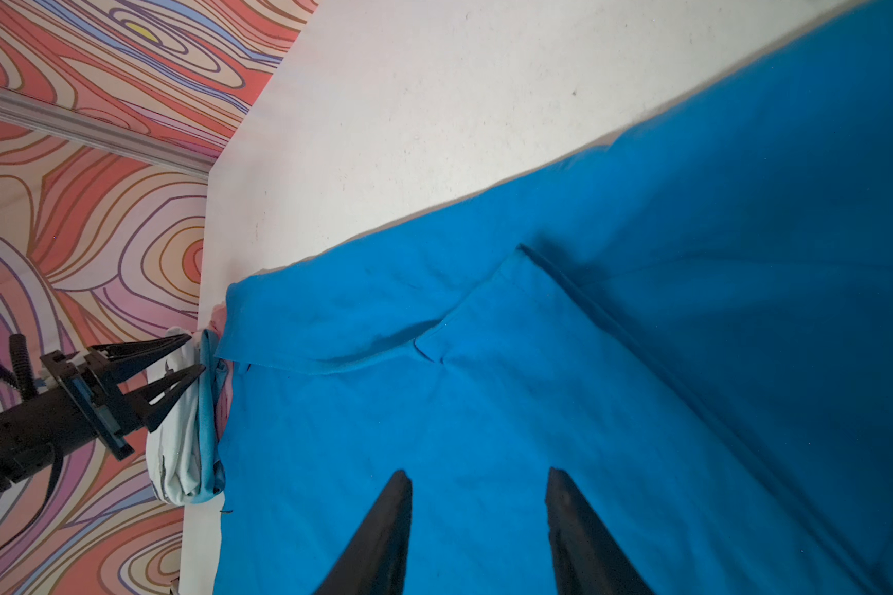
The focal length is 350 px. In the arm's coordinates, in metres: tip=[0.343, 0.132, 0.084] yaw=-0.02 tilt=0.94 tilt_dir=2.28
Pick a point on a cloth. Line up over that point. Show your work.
Cloth: pixel (588, 385)
Where the gripper would land: (575, 446)
Gap right in the image ≈ 0.009 m
Gap up in the image ≈ 0.023 m
Image right, in the arm's axes = (cos(yaw), sin(yaw)) = (cos(-0.02), sin(-0.02)) = (1.000, -0.020)
Image up, in the arm's axes = (-sin(yaw), cos(yaw)) = (0.020, 1.000)
Move = gap right × image right + gap up × image up = 0.009 × (1.000, -0.020) + 0.023 × (0.020, 1.000) = (0.009, 0.023) m
Goal = tip + move = (0.343, 0.132) + (0.009, 0.023) = (0.352, 0.155) m
Distance to move = √(0.009² + 0.023²) = 0.025 m
Already lined up (within 0.02 m)? 0.025 ≥ 0.02, so no
